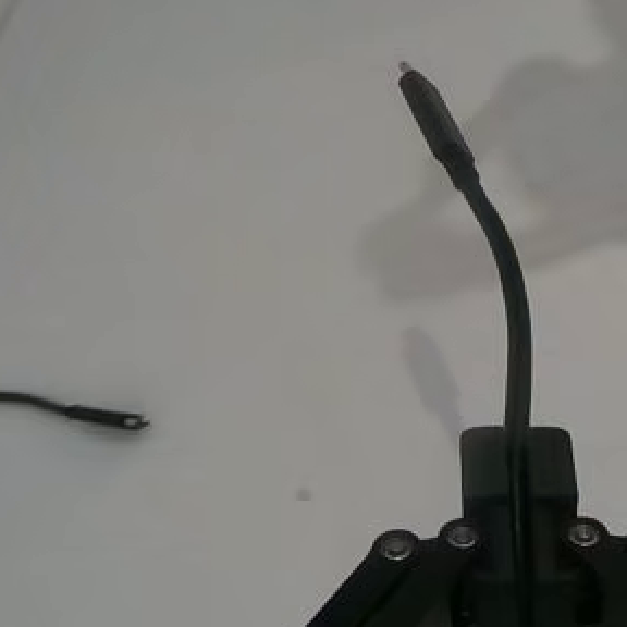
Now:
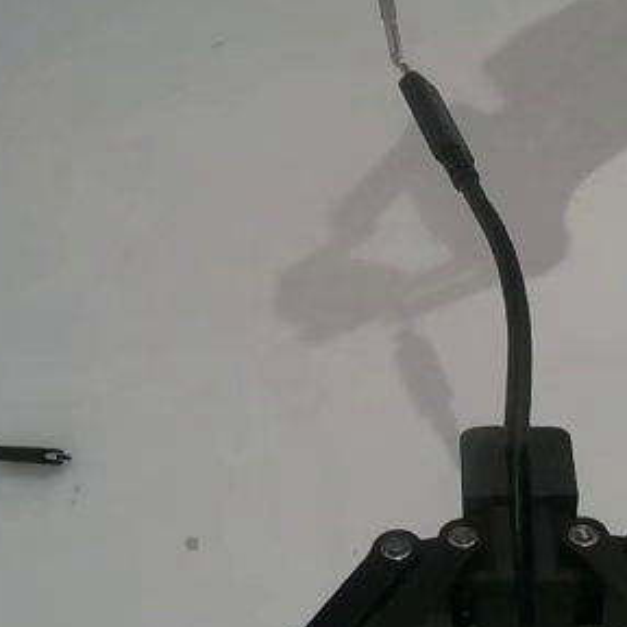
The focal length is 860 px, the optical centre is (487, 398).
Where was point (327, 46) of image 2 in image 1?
out of view
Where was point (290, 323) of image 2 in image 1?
[378, 282]
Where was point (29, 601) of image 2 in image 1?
[116, 562]
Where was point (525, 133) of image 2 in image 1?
out of view
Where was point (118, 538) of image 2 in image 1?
[204, 501]
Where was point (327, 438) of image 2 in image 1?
[418, 403]
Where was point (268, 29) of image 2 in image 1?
out of view
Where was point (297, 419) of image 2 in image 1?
[386, 382]
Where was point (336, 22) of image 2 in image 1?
out of view
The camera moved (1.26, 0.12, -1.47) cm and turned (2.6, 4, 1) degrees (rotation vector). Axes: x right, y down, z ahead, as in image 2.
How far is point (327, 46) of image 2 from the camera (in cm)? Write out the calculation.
In image 1: out of view, so can't triangulate
Estimated depth ≈ 39.4 cm
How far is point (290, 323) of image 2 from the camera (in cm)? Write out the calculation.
In image 1: (378, 282)
Lens distortion: small
Corrected for the turn = (378, 282) rotated by (-2.6, -4, -1) degrees = (315, 323)
Disparity in x = 315 − 290 = 25 px
Pixels from centre = 315 − 487 = -172 px
Depth = (focal length × move right − pixels from centre × move ahead) ÷ disparity = (860 × 1.26 − (-172) × (-1.47)) ÷ 25 = (1083.6 − 252.84) ÷ 25 = 830.76 ÷ 25 = 33.2 cm
